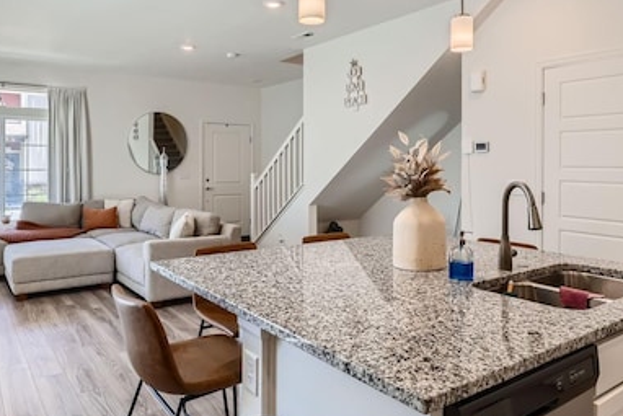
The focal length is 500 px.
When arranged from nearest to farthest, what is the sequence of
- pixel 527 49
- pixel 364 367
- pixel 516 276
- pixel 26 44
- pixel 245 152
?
pixel 364 367 < pixel 516 276 < pixel 527 49 < pixel 26 44 < pixel 245 152

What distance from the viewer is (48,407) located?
9.14 feet

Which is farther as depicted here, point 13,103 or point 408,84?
point 13,103

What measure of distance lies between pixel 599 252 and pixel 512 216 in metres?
0.63

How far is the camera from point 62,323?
4145mm

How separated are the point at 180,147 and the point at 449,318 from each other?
692cm

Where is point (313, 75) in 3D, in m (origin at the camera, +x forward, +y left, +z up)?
(5.55, -0.02, 1.49)

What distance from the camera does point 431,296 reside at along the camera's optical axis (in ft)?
5.50

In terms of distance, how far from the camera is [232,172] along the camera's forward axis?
839 centimetres

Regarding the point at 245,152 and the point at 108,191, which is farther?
the point at 245,152

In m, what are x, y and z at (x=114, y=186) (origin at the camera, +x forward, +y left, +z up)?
(7.25, 2.89, 0.32)

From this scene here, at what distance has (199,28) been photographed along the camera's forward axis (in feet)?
15.5

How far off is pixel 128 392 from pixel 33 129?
16.4ft

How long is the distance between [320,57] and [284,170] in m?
1.55

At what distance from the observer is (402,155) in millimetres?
2047

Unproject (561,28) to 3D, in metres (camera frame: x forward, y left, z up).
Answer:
(3.46, -1.72, 1.24)

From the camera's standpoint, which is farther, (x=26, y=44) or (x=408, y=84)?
(x=26, y=44)

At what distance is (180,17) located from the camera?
4.35 m

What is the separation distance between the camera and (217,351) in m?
1.98

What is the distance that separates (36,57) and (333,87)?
3.80 meters

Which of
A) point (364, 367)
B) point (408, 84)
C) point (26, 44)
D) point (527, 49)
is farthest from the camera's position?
point (26, 44)

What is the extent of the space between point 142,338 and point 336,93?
4.04 metres

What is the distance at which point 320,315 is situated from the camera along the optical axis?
1415 mm
